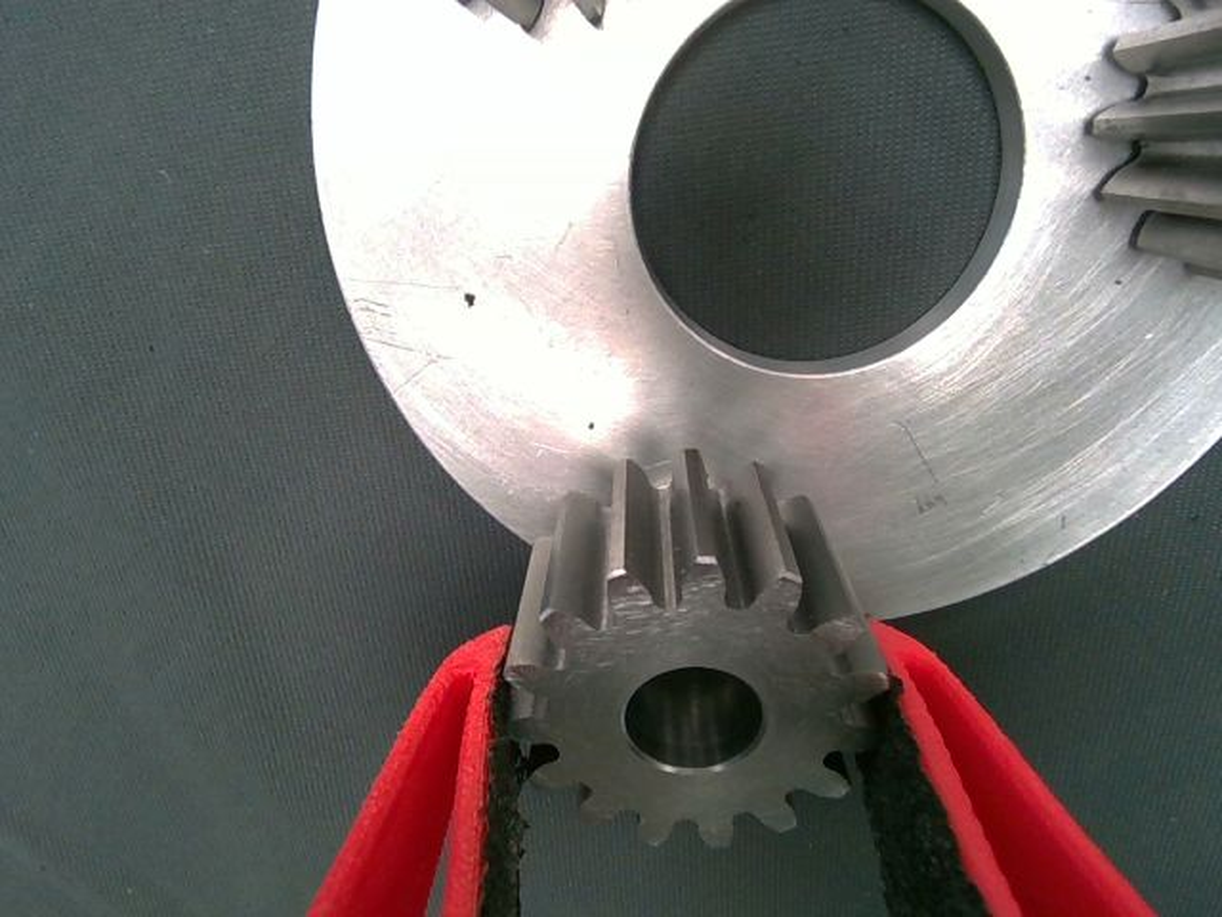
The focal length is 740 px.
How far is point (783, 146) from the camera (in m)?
0.10
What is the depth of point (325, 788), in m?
0.15
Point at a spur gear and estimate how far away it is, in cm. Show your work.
Position in the image: (694, 660)
Endpoints: (516, 733), (846, 581)
Size in the image = √((846 - 516)² + (733 - 581)²) = 363 px
Actual size ≈ 3.9 cm
Depth = focal length · actual size / size in the image = 740 · 3.9 / 363 = 8.0 cm
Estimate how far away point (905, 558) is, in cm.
11.4
